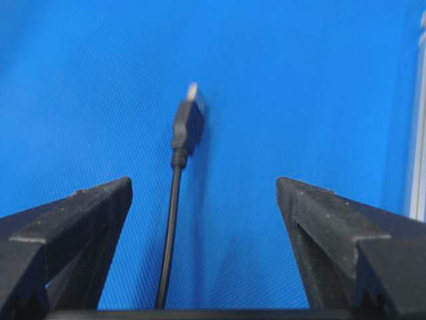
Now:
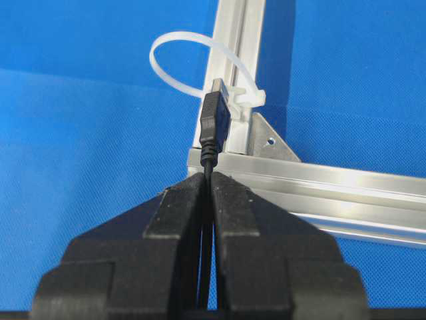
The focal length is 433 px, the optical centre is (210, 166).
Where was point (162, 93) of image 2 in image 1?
out of view
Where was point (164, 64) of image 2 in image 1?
out of view
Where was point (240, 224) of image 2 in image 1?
on the gripper
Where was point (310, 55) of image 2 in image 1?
out of view
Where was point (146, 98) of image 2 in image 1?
out of view
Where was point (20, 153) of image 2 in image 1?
out of view
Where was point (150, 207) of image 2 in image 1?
on the gripper
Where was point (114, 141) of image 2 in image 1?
out of view
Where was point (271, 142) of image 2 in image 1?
out of view
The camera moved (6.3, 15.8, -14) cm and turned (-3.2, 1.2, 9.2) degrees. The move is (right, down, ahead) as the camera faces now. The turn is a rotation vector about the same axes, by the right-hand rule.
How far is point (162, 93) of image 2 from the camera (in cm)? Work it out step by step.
In image 1: out of view, so can't triangulate
Estimated depth: about 28.5 cm
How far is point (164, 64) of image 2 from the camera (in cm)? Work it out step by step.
In image 1: out of view, so can't triangulate
Estimated depth: about 29.6 cm
